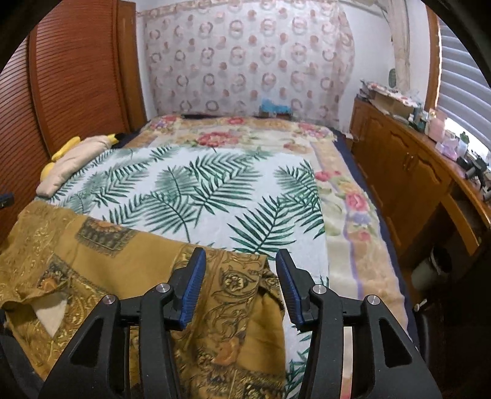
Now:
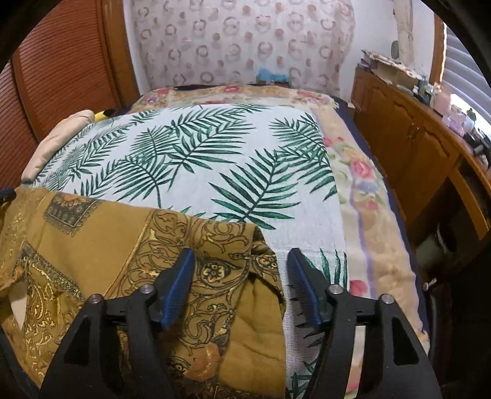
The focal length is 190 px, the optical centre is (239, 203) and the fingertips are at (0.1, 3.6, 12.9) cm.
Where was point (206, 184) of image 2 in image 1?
[225, 224]
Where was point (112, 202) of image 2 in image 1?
[146, 232]
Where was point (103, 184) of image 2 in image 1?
[133, 215]
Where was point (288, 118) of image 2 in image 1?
[289, 165]
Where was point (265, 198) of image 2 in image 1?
[270, 237]
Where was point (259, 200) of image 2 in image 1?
[265, 239]
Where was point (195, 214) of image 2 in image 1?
[218, 248]
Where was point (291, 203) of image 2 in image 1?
[289, 241]
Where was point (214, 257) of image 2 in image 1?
[235, 270]
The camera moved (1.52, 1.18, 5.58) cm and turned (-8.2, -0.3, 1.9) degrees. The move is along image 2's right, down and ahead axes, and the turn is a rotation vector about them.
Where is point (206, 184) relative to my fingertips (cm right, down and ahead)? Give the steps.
Same point in image 1: (225, 224)
Lens distortion: small
With the camera's turn undone = (225, 224) rotated by (8.2, 0.3, -1.9) degrees = (226, 197)
Disparity in x = 226 - 206 = 20 px
Pixels from centre = 226 - 239 = -13 px
Depth = (focal length * move right - pixels from centre * move ahead) / disparity = (190 * 1.52 - (-13) * 5.58) / 20 = (288.8 - (-72.54)) / 20 = 361.34 / 20 = 18.1 cm
Right of the camera = (x - centre x) * depth / focal length = (206 - 239) * 18.1 / 190 = -3.1 cm
Down from the camera = (y - centre y) * depth / focal length = (184 - 203) * 18.1 / 190 = -1.8 cm
From the fingertips = (right, down, depth) - fingertips = (-3.1, -1.8, 18.1) - (0.1, 3.6, 12.9) = (-3.2, -5.4, 5.2) cm
If I closed now, would that point be between the fingertips? no
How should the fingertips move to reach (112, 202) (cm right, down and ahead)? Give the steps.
Same point in image 1: (146, 232)
Lens distortion: too large to triangulate
Depth ≈ 15.4 cm
Right of the camera ≈ -12.4 cm
Down from the camera ≈ -0.1 cm
From the fingertips = (right, down, depth) - fingertips = (-12.4, -0.1, 15.4) - (0.1, 3.6, 12.9) = (-12.5, -3.7, 2.5) cm
If I closed now, would that point be between the fingertips? no
